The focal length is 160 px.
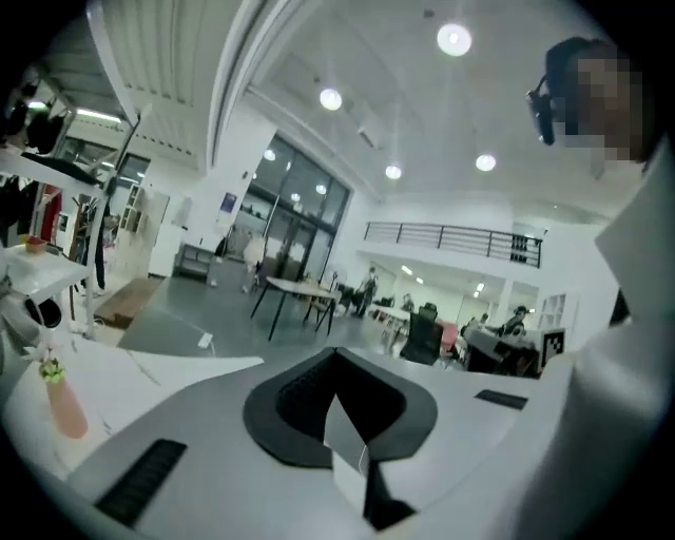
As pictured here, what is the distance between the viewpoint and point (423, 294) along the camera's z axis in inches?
279.84

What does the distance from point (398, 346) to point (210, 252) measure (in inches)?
186.63

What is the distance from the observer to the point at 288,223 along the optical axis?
4.740m

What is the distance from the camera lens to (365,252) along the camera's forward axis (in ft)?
20.573

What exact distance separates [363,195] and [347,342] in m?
5.622

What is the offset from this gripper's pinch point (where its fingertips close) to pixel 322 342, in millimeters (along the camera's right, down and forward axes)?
(-175, 1116, 2334)

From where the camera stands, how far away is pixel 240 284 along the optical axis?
3488 millimetres

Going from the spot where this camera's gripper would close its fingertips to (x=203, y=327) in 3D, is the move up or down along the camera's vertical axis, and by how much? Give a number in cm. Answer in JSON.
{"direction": "down", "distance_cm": 64.5}

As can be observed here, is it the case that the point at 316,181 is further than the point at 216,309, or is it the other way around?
the point at 316,181

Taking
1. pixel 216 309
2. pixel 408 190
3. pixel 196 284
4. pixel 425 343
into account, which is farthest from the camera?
pixel 408 190

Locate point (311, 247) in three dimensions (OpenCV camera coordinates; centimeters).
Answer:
(-72.2, -79.4, 543.6)

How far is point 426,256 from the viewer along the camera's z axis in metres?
4.577

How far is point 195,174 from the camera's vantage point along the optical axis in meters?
2.540

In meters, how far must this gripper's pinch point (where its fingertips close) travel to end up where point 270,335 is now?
2.148

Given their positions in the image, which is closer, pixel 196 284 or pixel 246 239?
pixel 196 284

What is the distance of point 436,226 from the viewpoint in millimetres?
4562

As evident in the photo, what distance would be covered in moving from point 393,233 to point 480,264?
3058mm

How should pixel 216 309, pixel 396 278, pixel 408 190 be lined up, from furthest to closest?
pixel 396 278 > pixel 408 190 > pixel 216 309

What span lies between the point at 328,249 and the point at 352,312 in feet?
8.212

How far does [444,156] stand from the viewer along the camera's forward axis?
352.6 cm

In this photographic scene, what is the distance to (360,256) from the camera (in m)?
6.660

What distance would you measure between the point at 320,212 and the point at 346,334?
4.100 metres

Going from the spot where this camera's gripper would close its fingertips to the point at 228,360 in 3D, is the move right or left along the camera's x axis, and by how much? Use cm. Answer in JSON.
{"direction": "left", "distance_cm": 36.9}

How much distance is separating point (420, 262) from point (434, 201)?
2.291 metres

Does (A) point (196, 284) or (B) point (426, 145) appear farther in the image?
(B) point (426, 145)

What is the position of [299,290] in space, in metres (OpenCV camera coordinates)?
(-0.484, 0.295, 2.261)

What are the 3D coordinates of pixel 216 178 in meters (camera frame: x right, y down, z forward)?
(-2.646, -2.098, 2.872)
